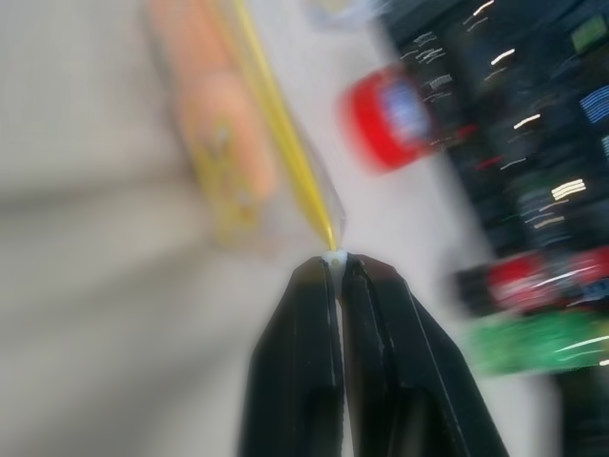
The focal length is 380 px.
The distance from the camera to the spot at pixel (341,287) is 0.08 metres.
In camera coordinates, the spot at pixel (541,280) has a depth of 0.39 metres.
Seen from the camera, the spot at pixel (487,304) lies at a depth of 0.42 metres.
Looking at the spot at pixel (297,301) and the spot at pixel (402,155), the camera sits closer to the spot at pixel (297,301).
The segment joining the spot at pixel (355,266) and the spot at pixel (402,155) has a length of 0.34 metres.
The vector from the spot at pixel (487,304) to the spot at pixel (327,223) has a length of 0.38 metres.
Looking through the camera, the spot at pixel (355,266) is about 0.09 metres away.
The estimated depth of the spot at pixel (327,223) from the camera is 0.11 metres.
